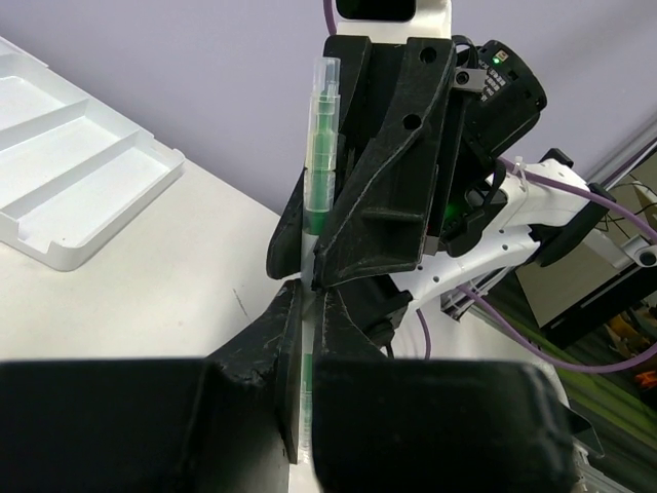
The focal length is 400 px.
Q: I need to know which is nearer the camera, point (220, 152) or point (552, 396). Tell me briefly.
A: Point (552, 396) is in front.
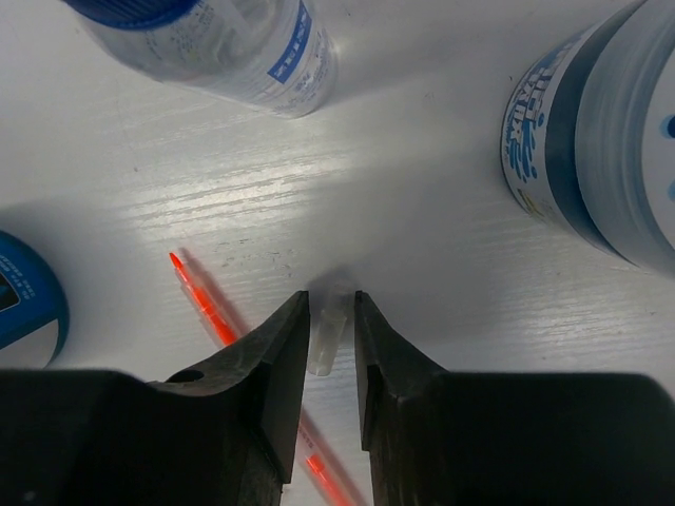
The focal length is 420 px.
Q: I need to know which is nearer the camera, point (195, 75) or point (575, 40). Tell me briefly.
A: Point (195, 75) is in front.
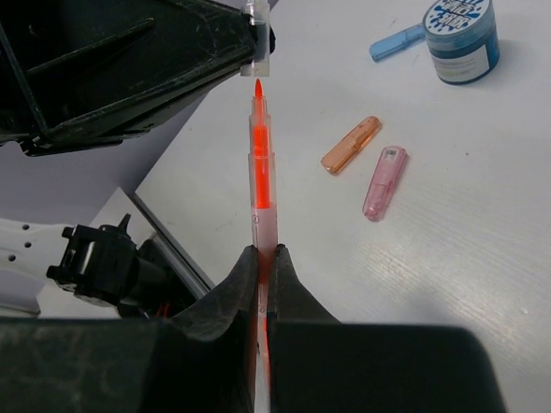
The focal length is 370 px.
Q: I need to know which is nearer the camera, point (135, 153) or point (367, 312). Tell me briefly.
A: Point (367, 312) is in front.
